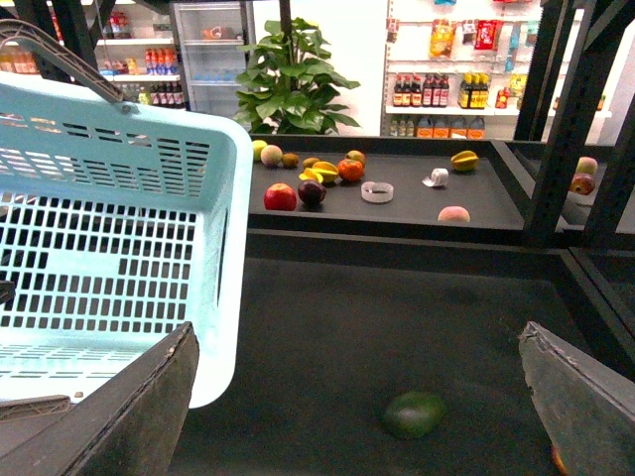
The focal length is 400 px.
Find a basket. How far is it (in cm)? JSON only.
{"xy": [109, 248], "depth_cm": 52.8}
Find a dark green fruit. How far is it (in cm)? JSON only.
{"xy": [415, 414], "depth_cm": 53.3}
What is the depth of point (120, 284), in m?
0.53
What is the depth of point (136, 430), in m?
0.07
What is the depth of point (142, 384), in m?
0.07
